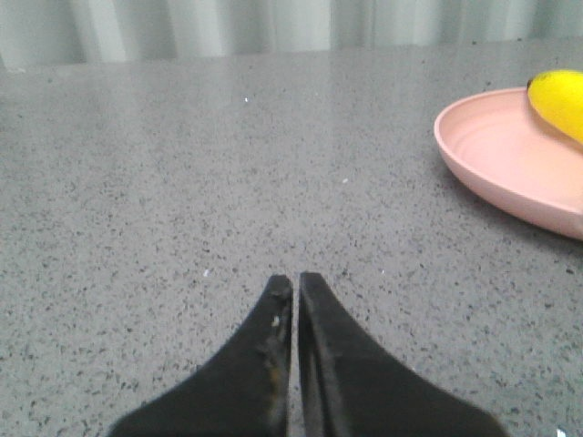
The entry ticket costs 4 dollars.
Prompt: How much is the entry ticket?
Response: 4 dollars

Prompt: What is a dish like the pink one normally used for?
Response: Holding or serving food

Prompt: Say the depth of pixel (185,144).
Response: 0.369 metres

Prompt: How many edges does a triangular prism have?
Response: Nine edges

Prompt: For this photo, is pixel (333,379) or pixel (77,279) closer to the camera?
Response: pixel (333,379)

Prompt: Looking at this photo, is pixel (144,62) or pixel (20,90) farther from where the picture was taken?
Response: pixel (144,62)

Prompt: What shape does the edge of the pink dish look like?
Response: Its edge is smoothly curved, like part of a circle or oval.

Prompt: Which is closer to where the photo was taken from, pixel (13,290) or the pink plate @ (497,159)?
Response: pixel (13,290)

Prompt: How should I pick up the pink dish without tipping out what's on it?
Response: Keep it level and lift gently

